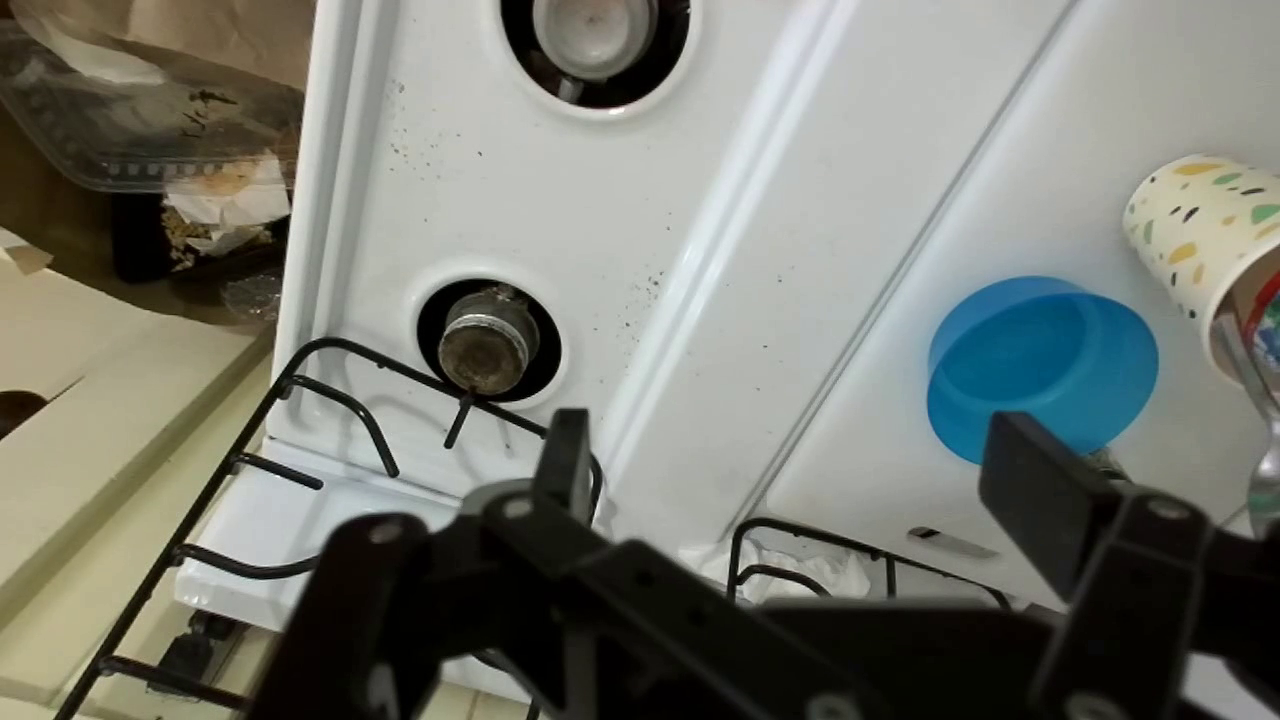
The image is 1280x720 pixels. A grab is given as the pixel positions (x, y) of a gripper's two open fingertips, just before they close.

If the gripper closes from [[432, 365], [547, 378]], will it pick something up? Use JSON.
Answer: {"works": true}

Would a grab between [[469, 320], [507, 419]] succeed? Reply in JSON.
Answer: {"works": false, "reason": "finger_hits_object"}

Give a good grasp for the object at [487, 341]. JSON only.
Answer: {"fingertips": [[429, 349], [540, 380]]}

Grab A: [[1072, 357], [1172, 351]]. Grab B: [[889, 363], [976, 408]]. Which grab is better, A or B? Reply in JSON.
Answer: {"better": "A", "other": "slips"}

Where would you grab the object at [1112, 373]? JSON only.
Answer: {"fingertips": [[1002, 321], [1004, 254]]}

